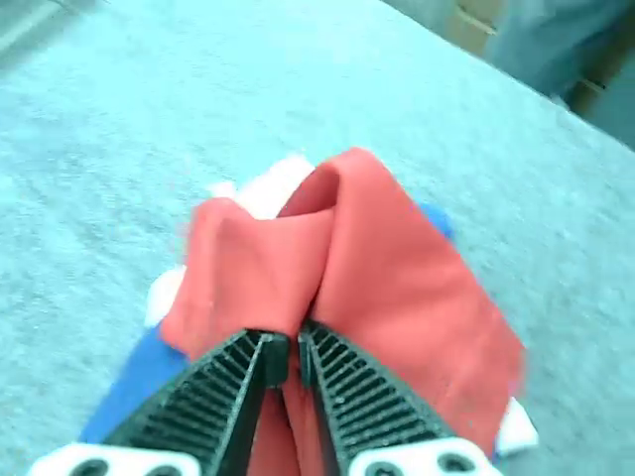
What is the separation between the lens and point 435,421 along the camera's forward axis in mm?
86

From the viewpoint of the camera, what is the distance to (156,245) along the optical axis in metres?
0.28

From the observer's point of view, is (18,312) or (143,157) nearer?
(18,312)

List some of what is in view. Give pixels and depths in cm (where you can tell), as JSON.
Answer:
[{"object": "red shirt", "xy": [396, 288]}, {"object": "blue shirt", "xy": [138, 381], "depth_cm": 22.4}]

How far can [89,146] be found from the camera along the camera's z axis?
0.29m

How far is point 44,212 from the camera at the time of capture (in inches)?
11.00

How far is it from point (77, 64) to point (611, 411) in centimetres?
39.8

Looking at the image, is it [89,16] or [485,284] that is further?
[89,16]

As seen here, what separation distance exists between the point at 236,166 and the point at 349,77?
10.1cm

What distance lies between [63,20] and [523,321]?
36.6cm

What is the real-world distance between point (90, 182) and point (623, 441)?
351 mm

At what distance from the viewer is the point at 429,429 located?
0.09 metres

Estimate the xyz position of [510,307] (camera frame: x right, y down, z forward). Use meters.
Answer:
(0.122, 0.044, 0.272)

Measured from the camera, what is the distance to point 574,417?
0.26 m

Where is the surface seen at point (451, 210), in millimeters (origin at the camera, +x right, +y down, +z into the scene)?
(92, -15, 289)

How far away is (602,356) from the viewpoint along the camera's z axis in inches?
10.50

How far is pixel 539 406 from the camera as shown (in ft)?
0.84

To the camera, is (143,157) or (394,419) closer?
(394,419)
